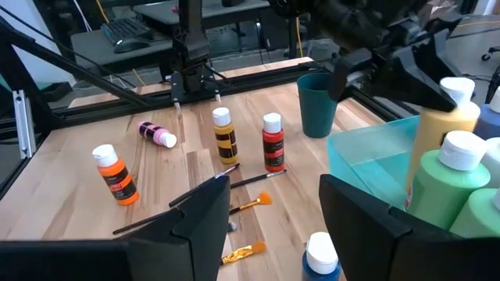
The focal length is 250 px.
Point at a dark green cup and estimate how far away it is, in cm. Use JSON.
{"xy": [318, 106], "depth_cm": 44.9}
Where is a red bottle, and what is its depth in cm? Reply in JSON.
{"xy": [273, 133], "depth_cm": 38.7}
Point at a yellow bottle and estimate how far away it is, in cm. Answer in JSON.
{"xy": [223, 128], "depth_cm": 41.5}
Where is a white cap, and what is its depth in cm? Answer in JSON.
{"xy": [464, 147], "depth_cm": 19.5}
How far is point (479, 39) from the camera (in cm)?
324.1
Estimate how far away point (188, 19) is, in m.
0.542
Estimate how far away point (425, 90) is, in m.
0.252
